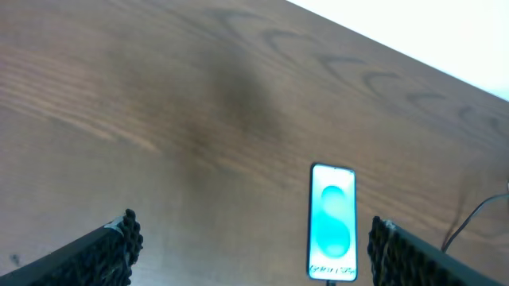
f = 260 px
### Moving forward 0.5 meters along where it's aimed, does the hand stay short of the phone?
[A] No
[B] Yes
A

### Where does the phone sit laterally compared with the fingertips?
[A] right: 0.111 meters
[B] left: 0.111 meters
A

